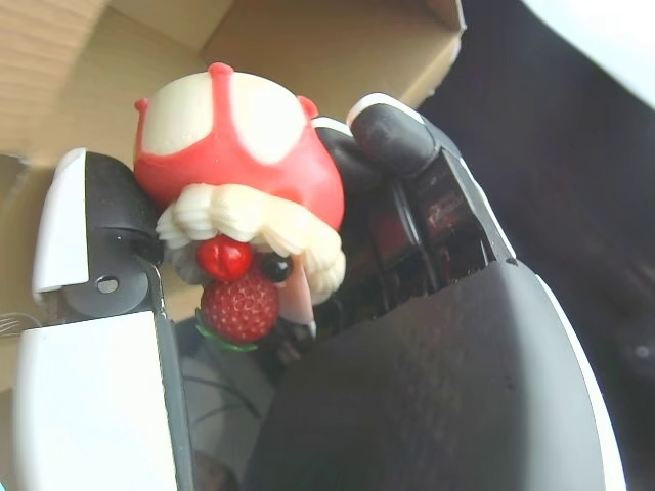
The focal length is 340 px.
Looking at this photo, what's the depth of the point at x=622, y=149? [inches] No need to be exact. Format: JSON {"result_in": 14}
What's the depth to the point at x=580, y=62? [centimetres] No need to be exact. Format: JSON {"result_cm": 34}
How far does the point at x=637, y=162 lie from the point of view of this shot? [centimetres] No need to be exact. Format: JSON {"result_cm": 35}
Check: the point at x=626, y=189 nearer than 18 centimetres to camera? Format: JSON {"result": false}
